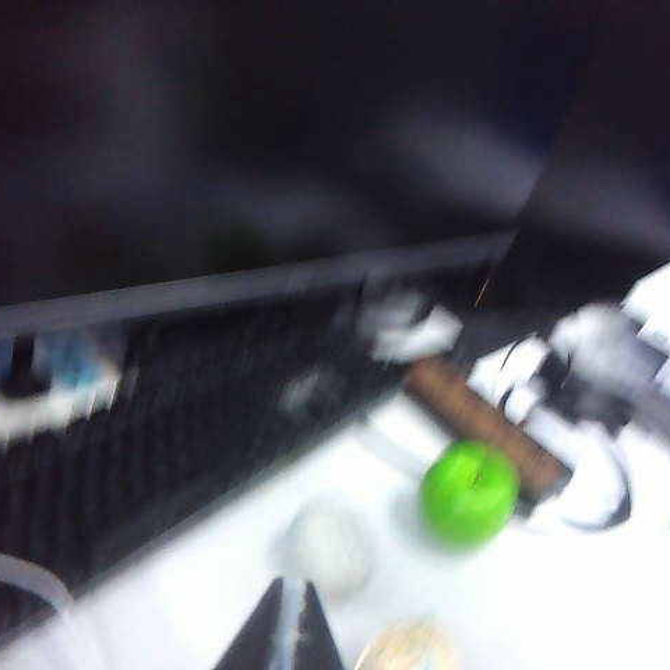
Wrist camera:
lens-to-octopus at 328,546 distance: 47.2 cm
